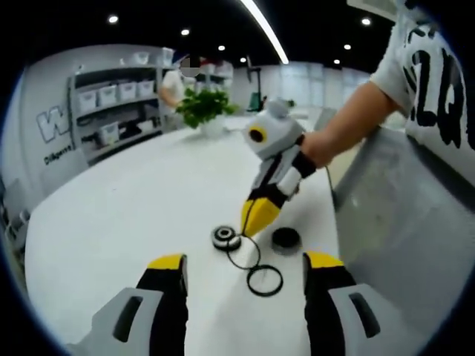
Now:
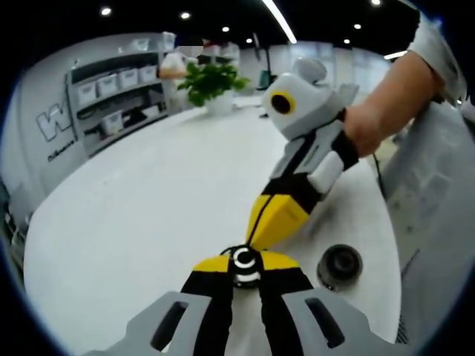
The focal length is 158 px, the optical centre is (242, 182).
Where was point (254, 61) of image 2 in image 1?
[246, 83]
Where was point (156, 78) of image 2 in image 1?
[153, 94]
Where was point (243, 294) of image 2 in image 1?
[225, 252]
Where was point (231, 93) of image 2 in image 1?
[223, 116]
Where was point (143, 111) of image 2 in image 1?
[138, 125]
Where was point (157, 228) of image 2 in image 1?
[168, 218]
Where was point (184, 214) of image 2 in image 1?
[187, 210]
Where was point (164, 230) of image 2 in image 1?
[174, 219]
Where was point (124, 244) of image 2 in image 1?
[142, 229]
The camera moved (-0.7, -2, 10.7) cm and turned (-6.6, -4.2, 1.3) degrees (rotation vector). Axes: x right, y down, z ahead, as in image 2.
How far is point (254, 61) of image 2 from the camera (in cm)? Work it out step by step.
Same point in image 1: (246, 83)
Lens distortion: too large to triangulate
Depth ~ 358.6 cm
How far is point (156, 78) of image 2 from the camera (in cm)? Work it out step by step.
Same point in image 1: (153, 94)
Lens distortion: too large to triangulate
Depth ~ 168.0 cm
